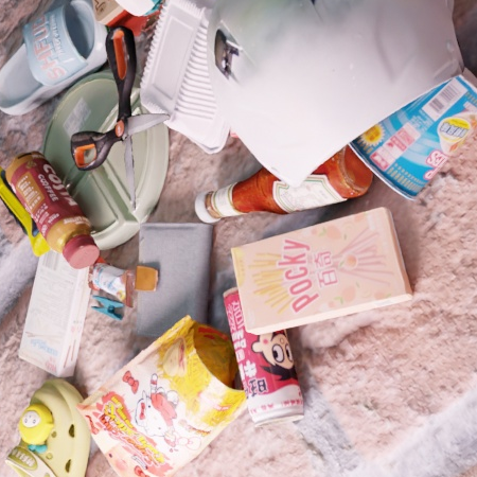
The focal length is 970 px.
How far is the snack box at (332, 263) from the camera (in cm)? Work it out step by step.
Edge pixels: (238, 296), (401, 253)
Real size ≈ 15.9 cm
Size in pixels = √((401 - 238)² + (296 - 253)²) = 169 px
Distance = focal length · real size / size in pixels = 970 · 15.9 / 169 = 91.3 cm
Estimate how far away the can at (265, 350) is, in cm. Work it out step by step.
Edge pixels: (235, 287), (266, 423)
Real size ≈ 13.7 cm
Size in pixels = √((266 - 235)² + (423 - 287)²) = 139 px
Distance = focal length · real size / size in pixels = 970 · 13.7 / 139 = 95.6 cm
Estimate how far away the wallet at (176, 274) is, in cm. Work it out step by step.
Edge pixels: (160, 223), (154, 338)
Real size ≈ 12.8 cm
Size in pixels = √((160 - 154)² + (338 - 223)²) = 115 px
Distance = focal length · real size / size in pixels = 970 · 12.8 / 115 = 108.0 cm
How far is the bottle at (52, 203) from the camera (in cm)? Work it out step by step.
Edge pixels: (19, 155), (90, 266)
Real size ≈ 16.2 cm
Size in pixels = √((90 - 19)² + (266 - 155)²) = 132 px
Distance = focal length · real size / size in pixels = 970 · 16.2 / 132 = 119.0 cm
